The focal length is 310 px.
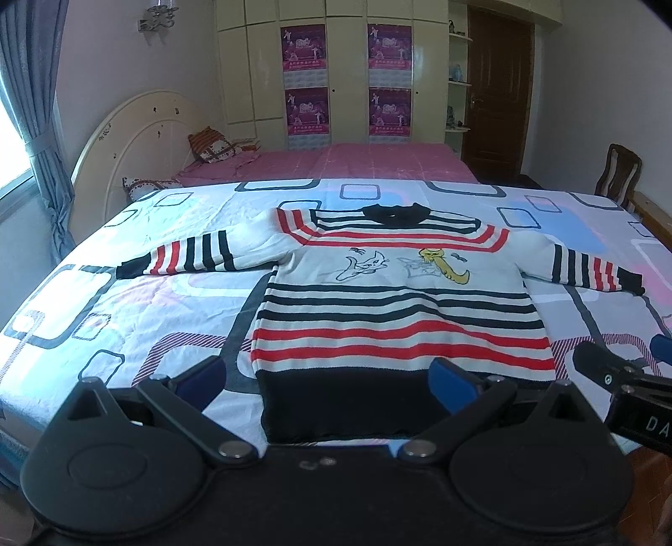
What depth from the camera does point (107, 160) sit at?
1.126m

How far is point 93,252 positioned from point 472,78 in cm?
356.1

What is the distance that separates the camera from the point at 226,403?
0.329 m

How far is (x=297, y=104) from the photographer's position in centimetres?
248.1

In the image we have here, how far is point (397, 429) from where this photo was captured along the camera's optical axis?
302 millimetres

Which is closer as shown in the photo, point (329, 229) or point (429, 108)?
point (329, 229)

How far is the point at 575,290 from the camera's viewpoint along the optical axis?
0.453 m

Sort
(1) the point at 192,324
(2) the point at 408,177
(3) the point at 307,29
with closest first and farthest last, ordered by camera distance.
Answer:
(1) the point at 192,324 → (2) the point at 408,177 → (3) the point at 307,29

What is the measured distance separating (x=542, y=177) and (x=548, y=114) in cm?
75.0

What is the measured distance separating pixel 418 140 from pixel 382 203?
2341 mm

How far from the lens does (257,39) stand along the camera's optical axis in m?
2.068

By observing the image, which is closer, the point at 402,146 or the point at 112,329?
the point at 112,329

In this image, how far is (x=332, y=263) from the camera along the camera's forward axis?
541 mm

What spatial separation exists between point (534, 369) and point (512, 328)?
0.077 meters

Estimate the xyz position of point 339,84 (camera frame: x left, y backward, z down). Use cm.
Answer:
(-8.9, -235.2, -177.4)

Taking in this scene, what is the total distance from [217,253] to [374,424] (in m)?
0.440

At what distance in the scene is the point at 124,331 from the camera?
16.32 inches

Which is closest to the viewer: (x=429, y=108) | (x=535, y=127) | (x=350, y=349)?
(x=350, y=349)

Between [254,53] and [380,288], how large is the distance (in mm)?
2753

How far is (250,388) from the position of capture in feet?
1.138

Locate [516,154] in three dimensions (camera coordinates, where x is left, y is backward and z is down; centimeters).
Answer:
(-225.0, -302.3, -156.9)

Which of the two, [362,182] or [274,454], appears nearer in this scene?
[274,454]

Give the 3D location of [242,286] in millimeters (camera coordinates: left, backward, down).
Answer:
(143, -502, 3)
